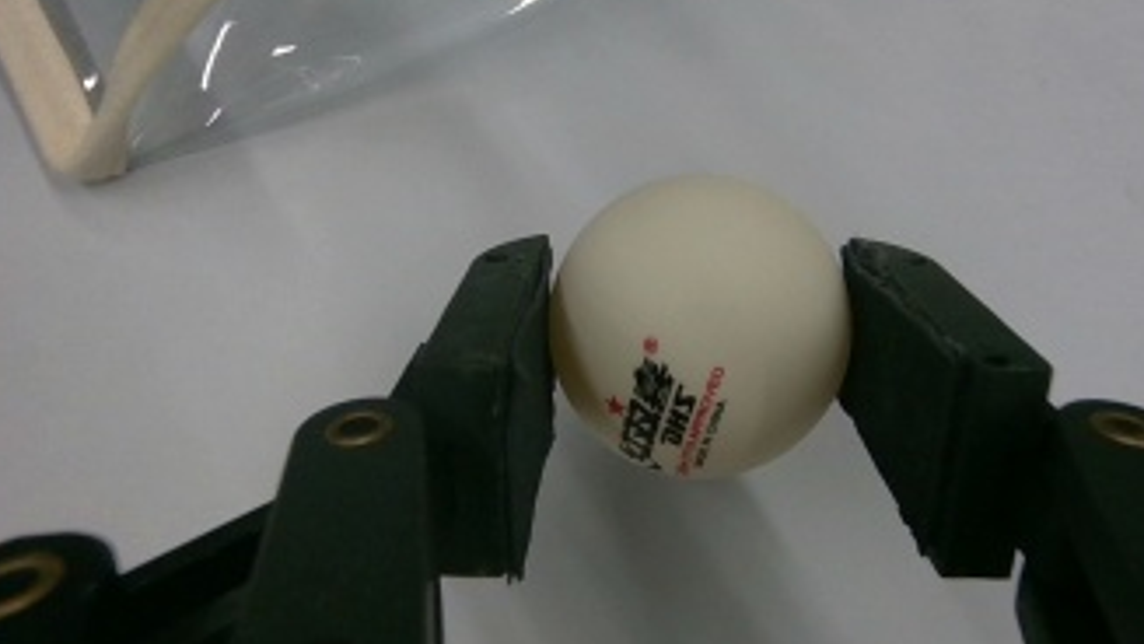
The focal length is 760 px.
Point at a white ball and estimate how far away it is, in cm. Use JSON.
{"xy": [701, 323], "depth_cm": 7.2}
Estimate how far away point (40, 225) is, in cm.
14.1
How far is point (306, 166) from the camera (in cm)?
15.2
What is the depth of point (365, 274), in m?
0.14
